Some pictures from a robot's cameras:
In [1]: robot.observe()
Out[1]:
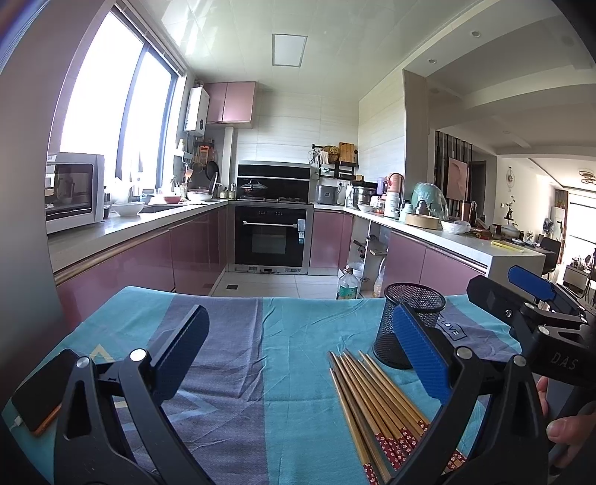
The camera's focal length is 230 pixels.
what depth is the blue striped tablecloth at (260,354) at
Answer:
Approximately 0.9 feet.
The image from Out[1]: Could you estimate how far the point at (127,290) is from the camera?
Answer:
About 1.2 feet from the camera.
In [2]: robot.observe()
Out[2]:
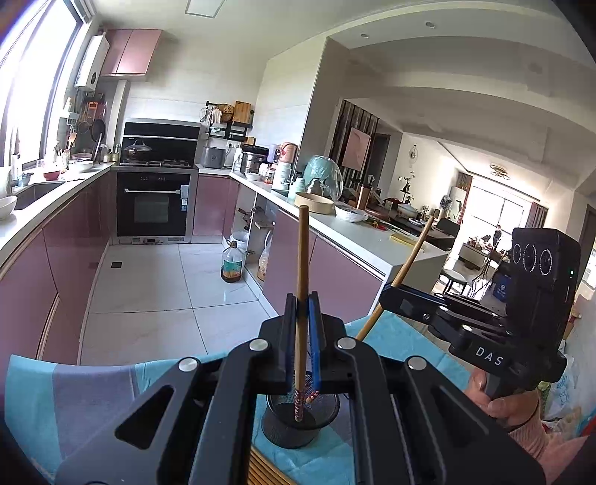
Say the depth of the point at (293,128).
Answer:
5.7 feet, roughly.
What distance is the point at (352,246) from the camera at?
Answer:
It's about 2.8 feet away.
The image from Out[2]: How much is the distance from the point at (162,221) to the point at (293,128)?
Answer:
They're about 4.9 feet apart.
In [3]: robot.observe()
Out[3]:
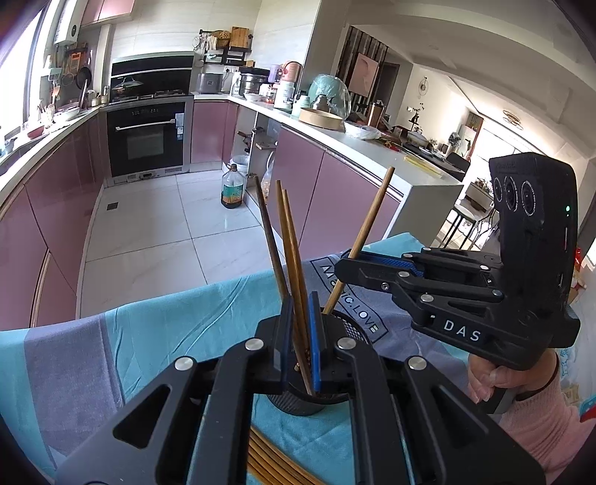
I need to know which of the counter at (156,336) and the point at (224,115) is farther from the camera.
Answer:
Looks like the point at (224,115).
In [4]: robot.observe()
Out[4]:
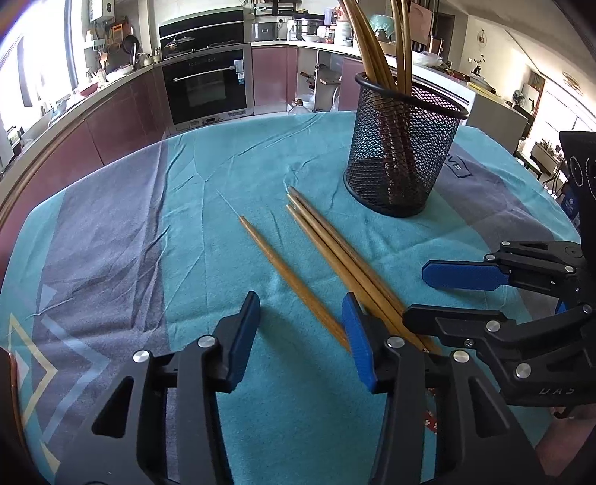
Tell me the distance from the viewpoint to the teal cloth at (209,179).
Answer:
About 0.6 feet.
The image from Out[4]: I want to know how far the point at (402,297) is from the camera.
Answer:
It's about 0.4 feet away.
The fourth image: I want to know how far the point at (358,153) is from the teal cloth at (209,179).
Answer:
Looks like 0.4 feet.
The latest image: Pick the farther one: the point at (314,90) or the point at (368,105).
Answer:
The point at (314,90), by depth.
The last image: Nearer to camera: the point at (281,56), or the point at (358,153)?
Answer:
The point at (358,153), by the look of it.
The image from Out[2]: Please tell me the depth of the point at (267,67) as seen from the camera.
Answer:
Approximately 7.2 feet.
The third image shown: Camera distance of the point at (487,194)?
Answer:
Somewhere near 10.8 feet.
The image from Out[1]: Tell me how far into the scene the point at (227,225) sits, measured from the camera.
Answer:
7.6 feet from the camera.
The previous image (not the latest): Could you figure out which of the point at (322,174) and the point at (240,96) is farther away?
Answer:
My answer is the point at (240,96).
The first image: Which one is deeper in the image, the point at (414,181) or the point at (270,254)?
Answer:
The point at (270,254) is further away.
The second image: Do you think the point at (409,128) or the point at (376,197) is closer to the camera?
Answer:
I'd say the point at (376,197).
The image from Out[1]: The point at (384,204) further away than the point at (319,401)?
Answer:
yes
